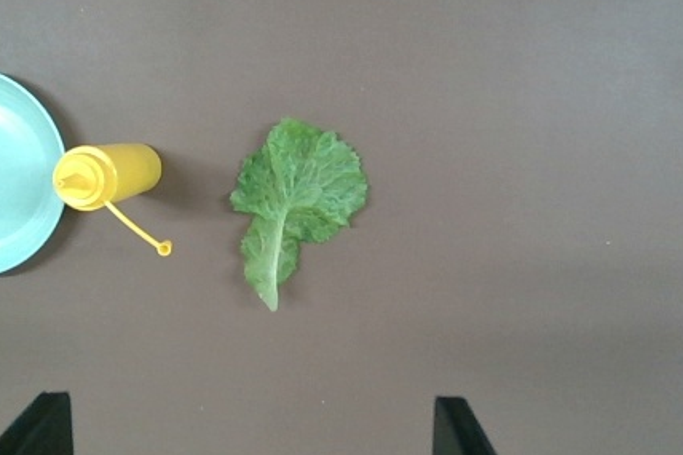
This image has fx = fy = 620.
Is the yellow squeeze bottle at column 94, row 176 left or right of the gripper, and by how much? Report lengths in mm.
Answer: About 132mm to the left, I think.
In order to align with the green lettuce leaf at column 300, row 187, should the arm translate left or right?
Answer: Right, that's it.
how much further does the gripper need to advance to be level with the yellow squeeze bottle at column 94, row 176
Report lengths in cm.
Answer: Something like 28.3cm.
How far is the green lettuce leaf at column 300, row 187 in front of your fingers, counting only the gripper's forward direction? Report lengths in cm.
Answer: 41.2cm in the pointing direction.
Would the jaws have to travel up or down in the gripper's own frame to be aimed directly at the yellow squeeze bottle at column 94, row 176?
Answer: Move the gripper up.
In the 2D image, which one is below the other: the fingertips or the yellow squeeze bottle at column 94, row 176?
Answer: In the 2D image, the fingertips are below the yellow squeeze bottle at column 94, row 176.
